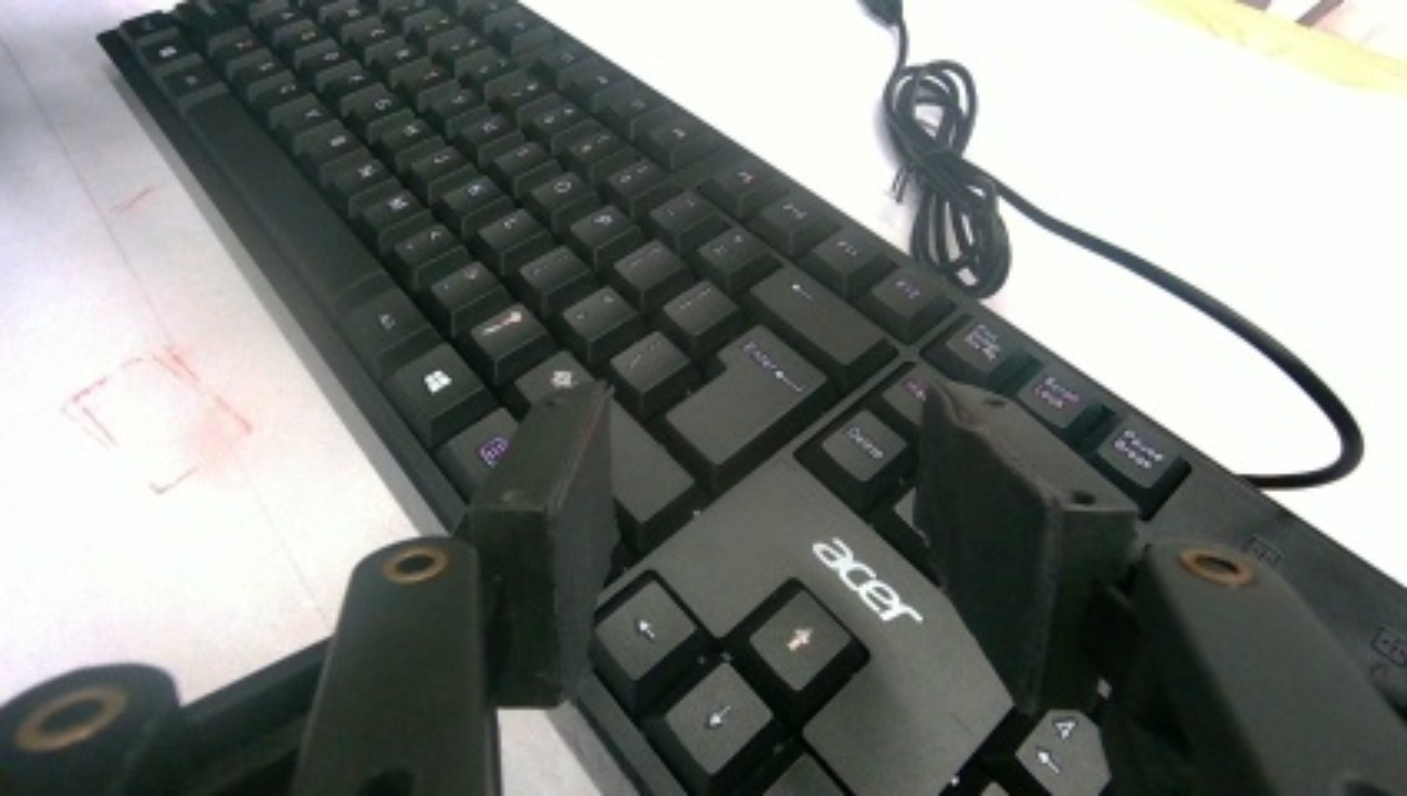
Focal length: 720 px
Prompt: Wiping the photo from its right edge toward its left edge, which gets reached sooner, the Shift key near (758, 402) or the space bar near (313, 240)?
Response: the Shift key

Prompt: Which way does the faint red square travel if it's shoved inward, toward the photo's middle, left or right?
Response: right

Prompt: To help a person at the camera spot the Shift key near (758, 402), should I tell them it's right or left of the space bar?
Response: right

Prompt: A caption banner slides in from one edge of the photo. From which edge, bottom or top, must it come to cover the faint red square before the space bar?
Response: bottom

